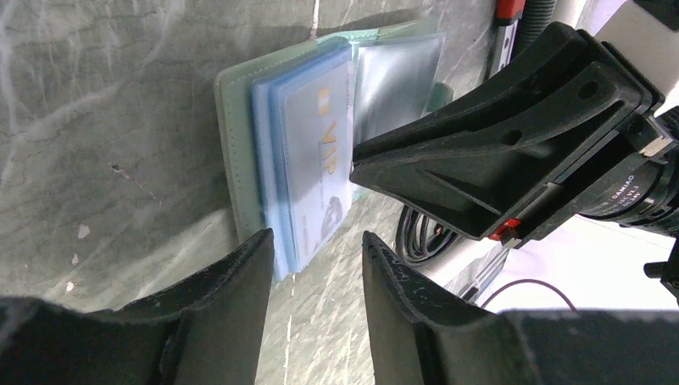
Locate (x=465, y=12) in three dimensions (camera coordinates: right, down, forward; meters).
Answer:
(0.088, -0.125, 0.255)

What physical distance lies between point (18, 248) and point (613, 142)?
22.6cm

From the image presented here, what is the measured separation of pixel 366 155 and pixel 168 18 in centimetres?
11.8

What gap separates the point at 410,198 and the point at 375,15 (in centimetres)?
9.7

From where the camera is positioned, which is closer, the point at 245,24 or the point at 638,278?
the point at 245,24

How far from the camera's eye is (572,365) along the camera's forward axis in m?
0.031

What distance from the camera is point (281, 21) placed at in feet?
0.477

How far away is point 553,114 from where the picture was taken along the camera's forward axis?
0.152 metres

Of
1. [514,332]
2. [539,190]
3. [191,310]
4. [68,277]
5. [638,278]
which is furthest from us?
[638,278]

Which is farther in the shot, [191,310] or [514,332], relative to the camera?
[191,310]

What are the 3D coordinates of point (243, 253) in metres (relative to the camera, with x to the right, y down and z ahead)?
(-0.030, 0.019, 0.113)

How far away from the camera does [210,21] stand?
0.124 m

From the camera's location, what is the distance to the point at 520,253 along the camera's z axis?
2.629 feet

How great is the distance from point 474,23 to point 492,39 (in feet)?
0.146

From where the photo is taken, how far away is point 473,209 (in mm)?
204

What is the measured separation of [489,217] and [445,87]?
0.107 meters

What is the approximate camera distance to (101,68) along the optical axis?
10.5cm

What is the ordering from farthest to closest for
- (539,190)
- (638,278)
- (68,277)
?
1. (638,278)
2. (539,190)
3. (68,277)

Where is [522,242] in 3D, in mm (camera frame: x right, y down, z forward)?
(98, 27, 197)

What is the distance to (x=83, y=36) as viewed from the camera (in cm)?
9.9

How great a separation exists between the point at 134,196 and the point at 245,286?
61 mm

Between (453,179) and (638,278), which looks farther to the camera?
(638,278)

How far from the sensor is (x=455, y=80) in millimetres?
284
